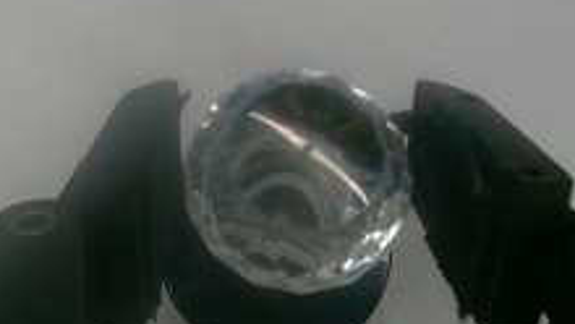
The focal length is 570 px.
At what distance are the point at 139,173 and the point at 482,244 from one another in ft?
0.154

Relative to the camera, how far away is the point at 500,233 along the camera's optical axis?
0.252ft

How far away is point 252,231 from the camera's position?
89mm

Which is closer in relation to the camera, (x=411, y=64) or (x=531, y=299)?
(x=531, y=299)

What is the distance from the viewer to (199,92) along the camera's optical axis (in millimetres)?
166

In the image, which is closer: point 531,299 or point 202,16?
point 531,299

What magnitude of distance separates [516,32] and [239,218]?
0.435ft

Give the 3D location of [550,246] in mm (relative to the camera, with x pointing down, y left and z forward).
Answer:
(11, -34, 76)

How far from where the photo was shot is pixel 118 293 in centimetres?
7.8

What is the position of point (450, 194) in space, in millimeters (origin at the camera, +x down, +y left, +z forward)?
(5, -24, 87)

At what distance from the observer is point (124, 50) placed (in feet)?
0.552

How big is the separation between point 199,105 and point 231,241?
0.271 ft

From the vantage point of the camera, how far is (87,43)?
0.168 m

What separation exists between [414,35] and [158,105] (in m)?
0.110

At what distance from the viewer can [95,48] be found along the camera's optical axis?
0.168 metres

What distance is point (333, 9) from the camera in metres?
0.179
